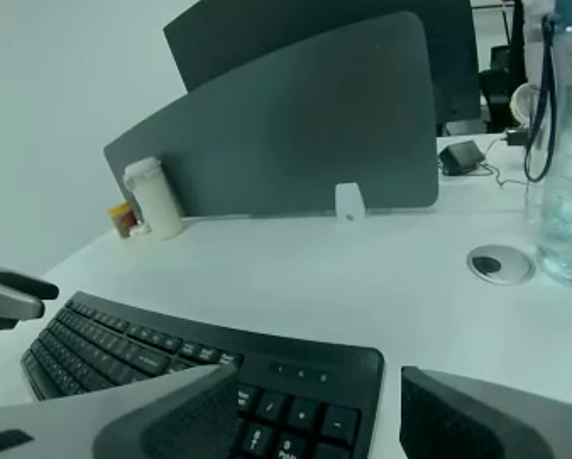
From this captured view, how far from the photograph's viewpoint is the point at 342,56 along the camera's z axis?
0.875 ft

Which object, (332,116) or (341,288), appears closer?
(341,288)

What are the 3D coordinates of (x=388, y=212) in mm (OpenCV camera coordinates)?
(150, -26, 356)

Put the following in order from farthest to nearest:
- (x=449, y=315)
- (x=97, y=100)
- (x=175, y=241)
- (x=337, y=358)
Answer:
(x=97, y=100)
(x=175, y=241)
(x=449, y=315)
(x=337, y=358)

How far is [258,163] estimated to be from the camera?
408 mm

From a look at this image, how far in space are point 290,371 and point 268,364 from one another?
1.6 cm

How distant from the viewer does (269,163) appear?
1.305ft

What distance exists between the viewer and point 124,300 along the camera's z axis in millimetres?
348

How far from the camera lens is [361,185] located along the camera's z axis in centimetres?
34.0

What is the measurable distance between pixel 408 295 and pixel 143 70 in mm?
2077

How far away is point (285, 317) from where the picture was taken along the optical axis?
0.752 feet

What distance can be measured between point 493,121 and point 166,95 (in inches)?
93.16

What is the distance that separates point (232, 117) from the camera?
1.267ft

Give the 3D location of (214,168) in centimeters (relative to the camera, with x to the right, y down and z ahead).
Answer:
(-13.3, -11.2, 46.3)

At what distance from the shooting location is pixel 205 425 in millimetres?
79

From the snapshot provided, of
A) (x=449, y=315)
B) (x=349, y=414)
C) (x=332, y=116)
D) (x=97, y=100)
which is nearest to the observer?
(x=349, y=414)

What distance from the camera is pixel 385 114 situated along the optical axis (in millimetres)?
278

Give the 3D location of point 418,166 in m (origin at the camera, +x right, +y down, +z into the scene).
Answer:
(0.164, -0.080, 0.288)

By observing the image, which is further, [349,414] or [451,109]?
[451,109]

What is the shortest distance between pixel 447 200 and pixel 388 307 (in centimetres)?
23.6

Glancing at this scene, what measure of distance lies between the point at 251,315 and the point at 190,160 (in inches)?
14.10

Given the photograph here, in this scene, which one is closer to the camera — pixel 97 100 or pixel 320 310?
pixel 320 310

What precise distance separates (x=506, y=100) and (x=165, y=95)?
7.811 ft
